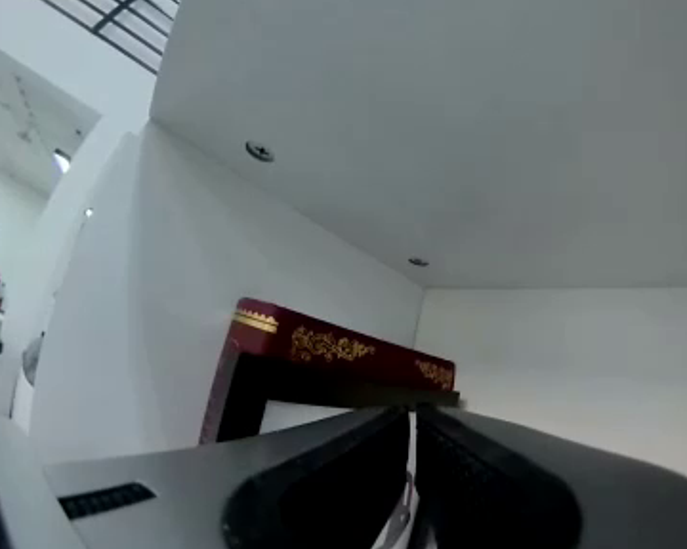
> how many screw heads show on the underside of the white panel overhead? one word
Two
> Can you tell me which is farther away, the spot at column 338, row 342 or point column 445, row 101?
the spot at column 338, row 342
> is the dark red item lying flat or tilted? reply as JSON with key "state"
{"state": "tilted"}
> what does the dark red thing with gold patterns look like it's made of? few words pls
Maybe leather or painted wood
